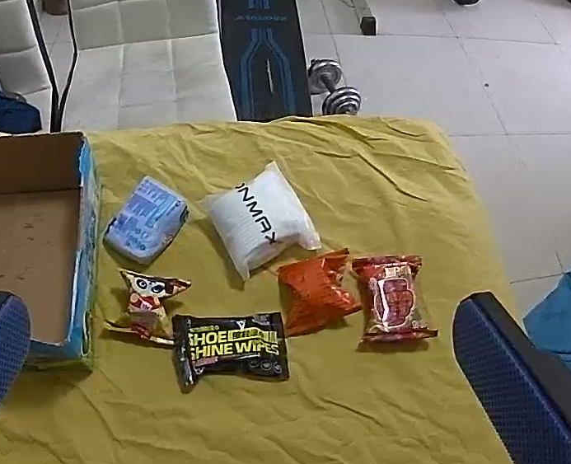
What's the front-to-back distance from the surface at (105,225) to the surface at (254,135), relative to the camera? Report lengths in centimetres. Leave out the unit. 10.8
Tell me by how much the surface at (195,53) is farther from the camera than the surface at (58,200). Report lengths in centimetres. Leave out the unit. 61.8
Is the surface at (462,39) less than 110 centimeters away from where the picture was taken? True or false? False.
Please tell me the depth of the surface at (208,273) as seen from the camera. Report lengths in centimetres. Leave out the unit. 65.5
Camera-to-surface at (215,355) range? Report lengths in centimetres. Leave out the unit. 58.6
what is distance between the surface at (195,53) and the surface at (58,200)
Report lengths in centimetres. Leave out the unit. 76.1
